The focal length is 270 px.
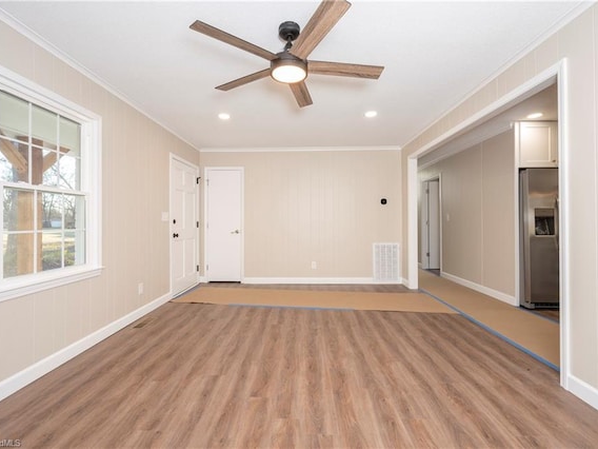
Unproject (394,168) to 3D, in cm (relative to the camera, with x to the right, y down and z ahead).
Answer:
(180, -105, 490)

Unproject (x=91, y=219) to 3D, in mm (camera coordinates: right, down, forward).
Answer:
(-1977, -46, 2671)

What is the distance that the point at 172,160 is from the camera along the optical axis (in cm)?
413

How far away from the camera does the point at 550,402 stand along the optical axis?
162cm

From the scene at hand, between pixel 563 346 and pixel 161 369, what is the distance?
2942 mm

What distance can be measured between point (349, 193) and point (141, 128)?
10.9 ft

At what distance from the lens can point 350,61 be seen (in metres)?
2.29

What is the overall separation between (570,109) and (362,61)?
1.52 meters

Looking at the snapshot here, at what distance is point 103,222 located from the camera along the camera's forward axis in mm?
2787

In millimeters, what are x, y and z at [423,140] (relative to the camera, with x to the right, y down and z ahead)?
(1873, -1249, 3891)

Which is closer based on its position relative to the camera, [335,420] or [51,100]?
[335,420]

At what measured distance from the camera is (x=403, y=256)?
4811 millimetres

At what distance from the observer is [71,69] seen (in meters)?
2.41

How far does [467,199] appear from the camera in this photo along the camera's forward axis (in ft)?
14.9

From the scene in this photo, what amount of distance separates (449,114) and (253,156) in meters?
3.29

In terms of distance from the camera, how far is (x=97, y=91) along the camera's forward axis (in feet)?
8.85

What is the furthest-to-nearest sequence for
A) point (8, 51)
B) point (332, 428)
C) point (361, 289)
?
point (361, 289) → point (8, 51) → point (332, 428)

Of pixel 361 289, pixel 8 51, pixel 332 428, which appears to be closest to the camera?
pixel 332 428

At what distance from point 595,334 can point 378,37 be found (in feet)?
7.99

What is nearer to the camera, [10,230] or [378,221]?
[10,230]

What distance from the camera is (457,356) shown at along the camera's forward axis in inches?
87.5

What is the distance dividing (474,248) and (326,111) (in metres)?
3.34

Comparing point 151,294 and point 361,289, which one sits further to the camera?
point 361,289
